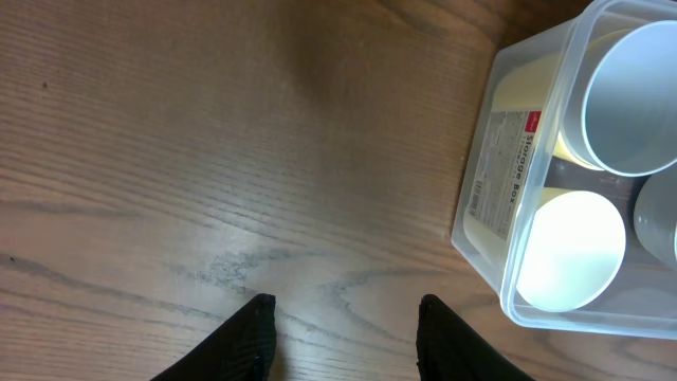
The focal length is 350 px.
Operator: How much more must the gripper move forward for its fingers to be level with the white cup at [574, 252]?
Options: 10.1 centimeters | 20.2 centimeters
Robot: 10.1 centimeters
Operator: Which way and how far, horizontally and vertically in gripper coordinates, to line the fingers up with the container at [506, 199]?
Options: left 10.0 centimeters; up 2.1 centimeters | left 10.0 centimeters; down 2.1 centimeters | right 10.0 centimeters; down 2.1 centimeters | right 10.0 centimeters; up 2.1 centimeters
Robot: right 10.0 centimeters; down 2.1 centimeters
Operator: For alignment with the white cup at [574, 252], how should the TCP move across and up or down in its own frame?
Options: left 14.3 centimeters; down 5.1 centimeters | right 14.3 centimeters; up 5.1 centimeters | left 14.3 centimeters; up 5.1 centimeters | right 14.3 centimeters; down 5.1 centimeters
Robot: right 14.3 centimeters; down 5.1 centimeters
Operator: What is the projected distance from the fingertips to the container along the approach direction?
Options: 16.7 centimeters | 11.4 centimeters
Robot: 11.4 centimeters
